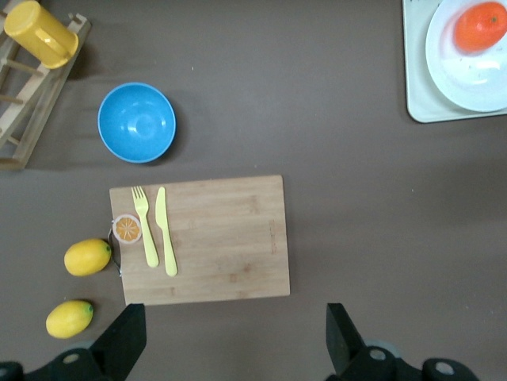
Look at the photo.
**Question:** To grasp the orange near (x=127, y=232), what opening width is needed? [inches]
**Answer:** ~2.1 inches

